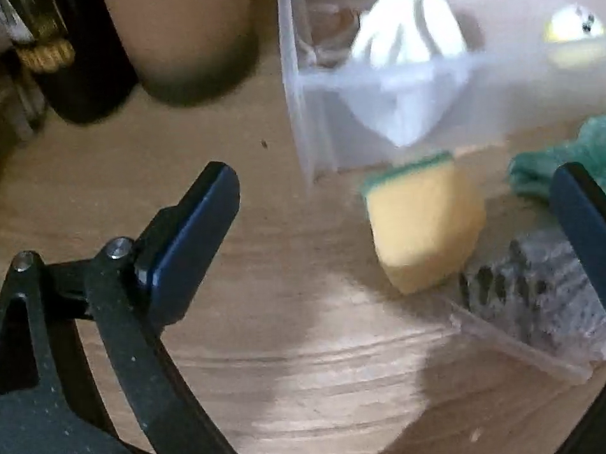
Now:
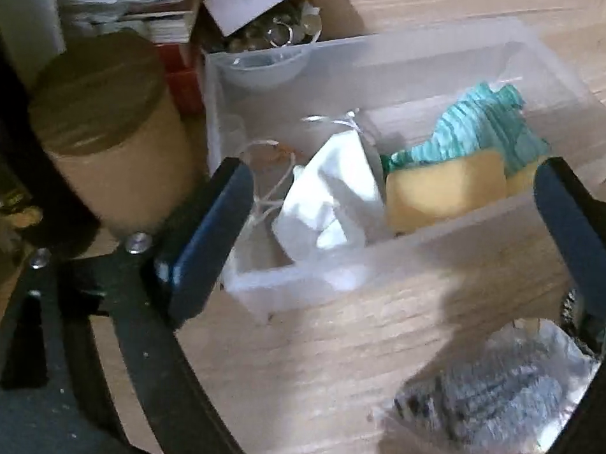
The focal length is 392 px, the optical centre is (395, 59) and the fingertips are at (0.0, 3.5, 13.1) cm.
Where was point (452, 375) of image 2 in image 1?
[531, 238]
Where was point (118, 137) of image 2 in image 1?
out of view
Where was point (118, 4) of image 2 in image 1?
out of view
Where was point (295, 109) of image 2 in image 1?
out of view
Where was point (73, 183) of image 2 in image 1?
[117, 9]
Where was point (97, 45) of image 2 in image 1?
out of view
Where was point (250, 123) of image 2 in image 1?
out of view
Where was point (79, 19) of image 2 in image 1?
out of view
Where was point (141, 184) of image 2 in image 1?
[194, 9]
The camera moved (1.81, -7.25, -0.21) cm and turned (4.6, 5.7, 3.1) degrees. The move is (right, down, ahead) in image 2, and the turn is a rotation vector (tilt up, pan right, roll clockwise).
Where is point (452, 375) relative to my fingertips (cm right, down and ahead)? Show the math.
Same point in image 1: (531, 238)
Lens distortion: too large to triangulate
Estimated depth ≈ 14.5 cm
Right of the camera ≈ 2.9 cm
Down from the camera ≈ 15.6 cm
From the fingertips = (right, down, depth) - fingertips = (2.9, 15.6, 14.5) - (0.0, 3.5, 13.1) = (2.9, 12.1, 1.4) cm
Between the fingers? no
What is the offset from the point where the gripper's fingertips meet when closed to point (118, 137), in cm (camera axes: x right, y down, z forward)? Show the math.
Same point in image 1: out of view, so can't triangulate
Estimated depth ≈ 14.6 cm
Right of the camera ≈ -12.9 cm
Down from the camera ≈ 3.6 cm
From the fingertips = (right, down, depth) - fingertips = (-12.9, 3.6, 14.6) - (0.0, 3.5, 13.1) = (-12.9, 0.1, 1.5) cm
Between the fingers? no
